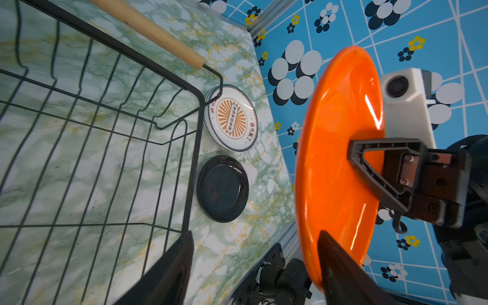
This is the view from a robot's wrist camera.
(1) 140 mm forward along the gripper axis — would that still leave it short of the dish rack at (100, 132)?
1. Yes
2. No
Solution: 1
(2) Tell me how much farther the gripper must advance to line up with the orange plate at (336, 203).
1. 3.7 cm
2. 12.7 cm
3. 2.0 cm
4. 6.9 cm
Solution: 1
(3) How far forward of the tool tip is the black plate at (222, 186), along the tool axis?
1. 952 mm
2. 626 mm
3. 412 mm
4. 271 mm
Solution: 4
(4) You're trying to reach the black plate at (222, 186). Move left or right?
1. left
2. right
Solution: 1
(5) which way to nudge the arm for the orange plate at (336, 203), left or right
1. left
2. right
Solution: 2
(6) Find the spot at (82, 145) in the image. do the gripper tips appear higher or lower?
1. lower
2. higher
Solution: 1
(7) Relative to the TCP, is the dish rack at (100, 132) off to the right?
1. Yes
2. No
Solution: 2
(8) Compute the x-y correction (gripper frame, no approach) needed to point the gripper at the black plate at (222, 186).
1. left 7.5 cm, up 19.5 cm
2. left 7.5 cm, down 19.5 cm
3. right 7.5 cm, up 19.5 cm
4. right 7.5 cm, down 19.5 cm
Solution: 2
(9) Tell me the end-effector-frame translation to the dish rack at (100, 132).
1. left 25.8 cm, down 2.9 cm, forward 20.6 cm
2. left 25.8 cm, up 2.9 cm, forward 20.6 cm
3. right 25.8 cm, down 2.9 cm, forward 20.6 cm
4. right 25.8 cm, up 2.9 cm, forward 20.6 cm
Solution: 1
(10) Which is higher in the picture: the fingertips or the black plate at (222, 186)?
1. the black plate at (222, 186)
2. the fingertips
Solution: 1
